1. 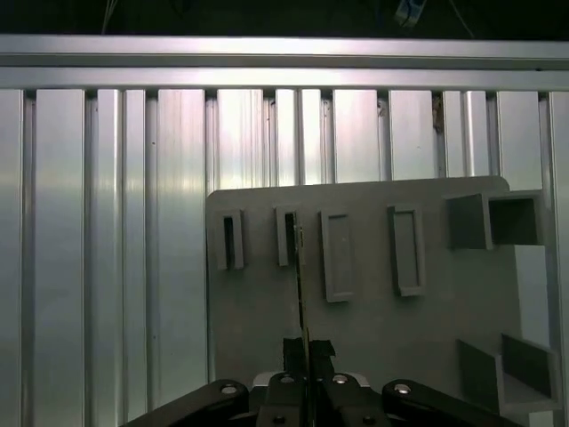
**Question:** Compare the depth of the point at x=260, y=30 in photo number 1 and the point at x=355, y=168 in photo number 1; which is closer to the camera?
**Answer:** The point at x=355, y=168 in photo number 1 sits closer.

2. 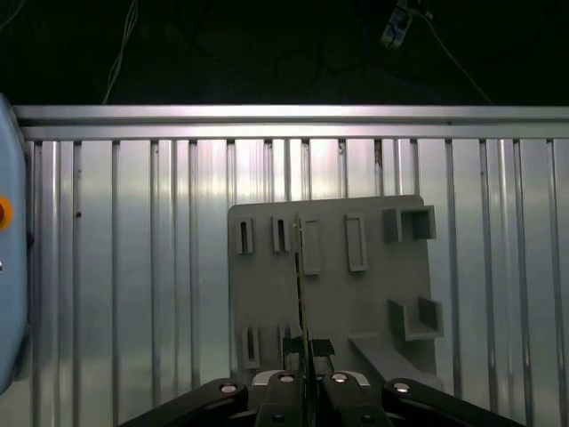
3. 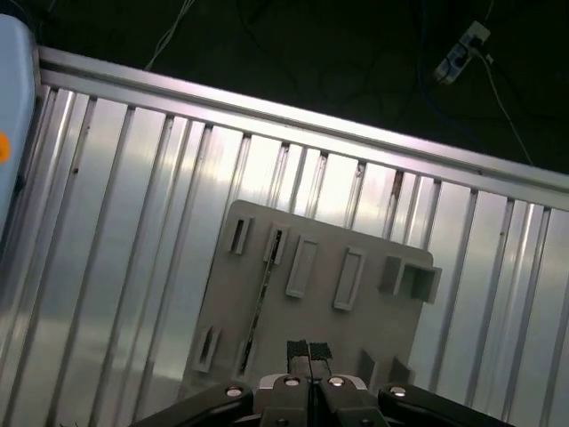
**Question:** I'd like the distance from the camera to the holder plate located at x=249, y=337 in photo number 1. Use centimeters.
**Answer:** 22.6 centimeters or so.

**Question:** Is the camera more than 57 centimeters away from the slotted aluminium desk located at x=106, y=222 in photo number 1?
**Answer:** no

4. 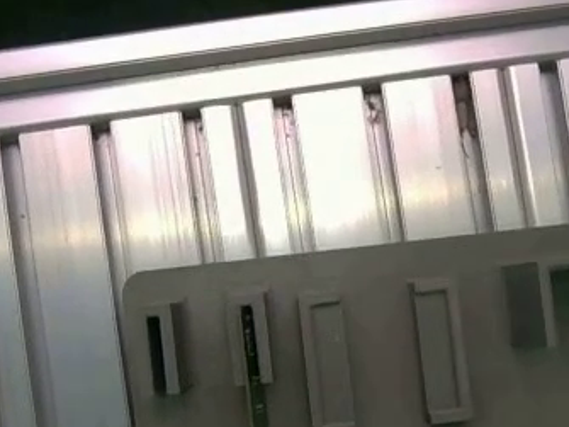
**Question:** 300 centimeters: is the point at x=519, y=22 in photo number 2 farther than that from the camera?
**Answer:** no

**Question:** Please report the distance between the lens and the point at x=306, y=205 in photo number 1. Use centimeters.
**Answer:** 23.0 centimeters or so.

